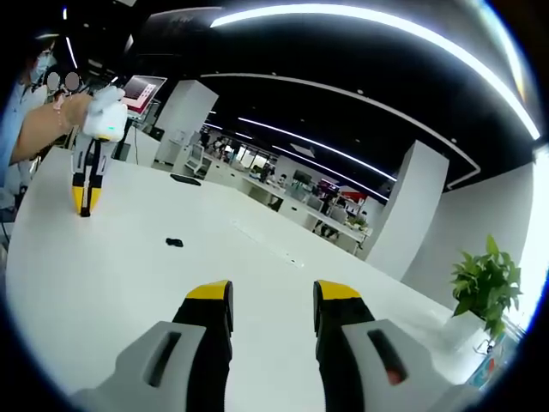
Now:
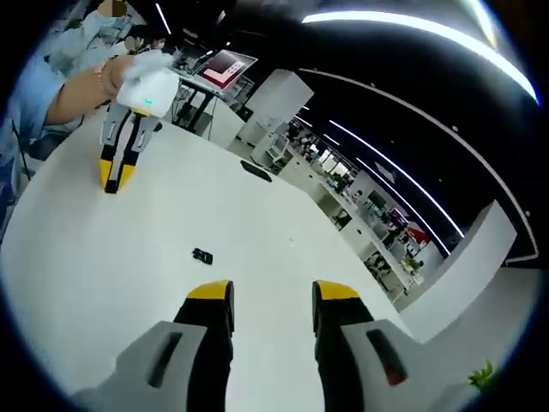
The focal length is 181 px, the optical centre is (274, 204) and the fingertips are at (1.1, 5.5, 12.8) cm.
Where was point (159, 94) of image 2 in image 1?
[118, 121]
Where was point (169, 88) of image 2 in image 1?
[123, 115]
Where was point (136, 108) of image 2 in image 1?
[102, 135]
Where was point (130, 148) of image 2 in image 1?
[95, 173]
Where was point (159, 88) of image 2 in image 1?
[117, 116]
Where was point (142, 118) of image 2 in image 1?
[103, 144]
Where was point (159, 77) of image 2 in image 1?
[116, 107]
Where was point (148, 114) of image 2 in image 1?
[111, 139]
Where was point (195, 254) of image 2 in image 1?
[168, 242]
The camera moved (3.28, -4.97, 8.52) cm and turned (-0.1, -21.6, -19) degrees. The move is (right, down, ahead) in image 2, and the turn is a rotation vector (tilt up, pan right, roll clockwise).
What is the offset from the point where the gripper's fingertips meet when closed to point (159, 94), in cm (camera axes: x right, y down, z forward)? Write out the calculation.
Same point in image 1: (118, 121)
Lens distortion: too large to triangulate
Depth ≈ 14.9 cm
Right of the camera ≈ -13.3 cm
Down from the camera ≈ -12.7 cm
Offset = (right, down, depth) - fingertips = (-13.3, -12.7, 14.9) - (1.1, 5.5, 12.8) = (-14.4, -18.2, 2.1) cm
Is that point where the fingertips would close? no
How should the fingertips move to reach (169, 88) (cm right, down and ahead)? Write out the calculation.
Same point in image 1: (123, 115)
Lens distortion: too large to triangulate
Depth ≈ 15.6 cm
Right of the camera ≈ -12.6 cm
Down from the camera ≈ -13.9 cm
Offset = (right, down, depth) - fingertips = (-12.6, -13.9, 15.6) - (1.1, 5.5, 12.8) = (-13.7, -19.4, 2.8) cm
Is that point where the fingertips would close? no
